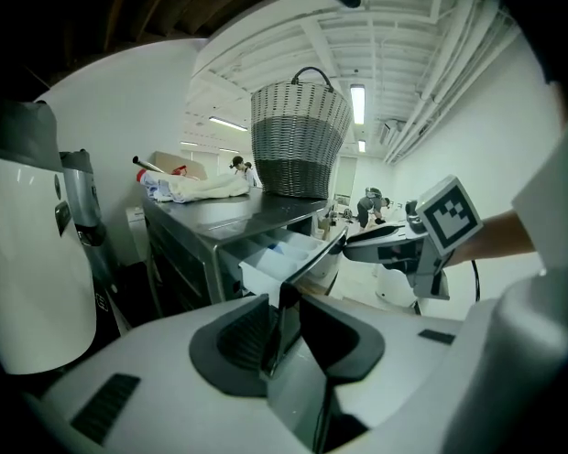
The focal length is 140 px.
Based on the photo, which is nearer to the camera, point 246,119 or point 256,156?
point 256,156

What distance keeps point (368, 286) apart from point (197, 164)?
2.606 meters

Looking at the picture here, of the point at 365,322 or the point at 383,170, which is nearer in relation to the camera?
the point at 365,322

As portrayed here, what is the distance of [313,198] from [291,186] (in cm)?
10.2

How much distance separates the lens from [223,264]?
0.434ft

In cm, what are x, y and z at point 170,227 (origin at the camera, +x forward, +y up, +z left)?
(16.6, -0.1, 16.4)

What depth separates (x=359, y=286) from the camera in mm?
1587

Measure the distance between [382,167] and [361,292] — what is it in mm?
4197

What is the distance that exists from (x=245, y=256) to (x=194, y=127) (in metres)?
5.275

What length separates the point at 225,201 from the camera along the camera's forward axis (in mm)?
306

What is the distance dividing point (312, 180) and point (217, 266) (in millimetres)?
460

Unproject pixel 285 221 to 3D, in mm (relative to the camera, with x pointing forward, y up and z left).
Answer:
(204, 8, -2)

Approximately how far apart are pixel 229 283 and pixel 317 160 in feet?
1.591

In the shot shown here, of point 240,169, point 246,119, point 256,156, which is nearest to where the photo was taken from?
point 256,156

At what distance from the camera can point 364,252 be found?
186 mm

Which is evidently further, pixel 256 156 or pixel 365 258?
pixel 256 156

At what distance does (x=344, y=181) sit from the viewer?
4408mm

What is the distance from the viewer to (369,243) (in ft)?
0.600

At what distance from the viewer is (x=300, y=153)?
44.1 cm

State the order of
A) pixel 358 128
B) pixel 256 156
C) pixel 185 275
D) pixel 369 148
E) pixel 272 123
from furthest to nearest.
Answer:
1. pixel 369 148
2. pixel 358 128
3. pixel 256 156
4. pixel 272 123
5. pixel 185 275

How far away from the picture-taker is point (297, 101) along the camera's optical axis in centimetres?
35.7

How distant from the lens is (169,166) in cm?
97.6

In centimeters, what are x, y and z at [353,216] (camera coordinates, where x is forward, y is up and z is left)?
(446.5, 35.9, -238.9)
